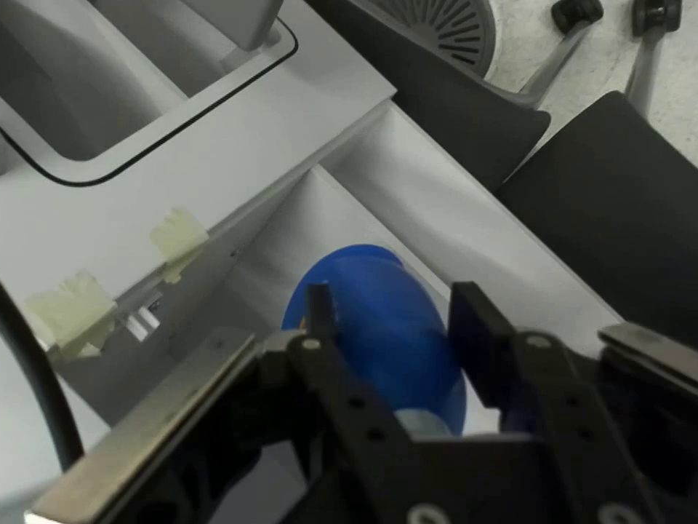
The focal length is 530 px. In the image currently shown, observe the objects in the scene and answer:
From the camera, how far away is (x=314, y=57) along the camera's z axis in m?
0.344

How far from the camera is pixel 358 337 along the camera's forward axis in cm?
15.3

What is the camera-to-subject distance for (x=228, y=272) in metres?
0.367

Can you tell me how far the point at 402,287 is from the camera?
6.94 inches

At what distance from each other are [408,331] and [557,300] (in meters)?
0.274

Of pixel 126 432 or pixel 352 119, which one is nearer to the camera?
pixel 126 432

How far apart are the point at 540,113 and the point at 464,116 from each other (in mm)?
64

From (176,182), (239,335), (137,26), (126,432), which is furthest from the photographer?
(137,26)

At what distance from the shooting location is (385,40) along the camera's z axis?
0.415 metres

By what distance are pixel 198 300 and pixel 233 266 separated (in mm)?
36

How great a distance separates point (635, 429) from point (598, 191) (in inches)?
12.64

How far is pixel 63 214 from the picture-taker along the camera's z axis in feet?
0.634

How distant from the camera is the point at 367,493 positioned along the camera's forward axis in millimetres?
73

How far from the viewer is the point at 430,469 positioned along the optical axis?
0.081 metres

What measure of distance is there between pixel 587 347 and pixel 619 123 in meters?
0.160

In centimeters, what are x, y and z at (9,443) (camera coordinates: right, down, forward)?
(-9.8, 5.3, 14.6)

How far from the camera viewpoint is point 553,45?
0.807 metres

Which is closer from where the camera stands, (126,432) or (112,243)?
(126,432)

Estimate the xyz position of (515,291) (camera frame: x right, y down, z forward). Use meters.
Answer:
(0.122, 0.022, 0.407)

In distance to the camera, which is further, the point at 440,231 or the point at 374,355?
the point at 440,231

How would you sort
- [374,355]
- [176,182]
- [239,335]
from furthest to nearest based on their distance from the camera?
[176,182] > [374,355] > [239,335]

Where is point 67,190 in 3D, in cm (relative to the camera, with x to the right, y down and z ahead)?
(-10.9, -2.8, 19.9)
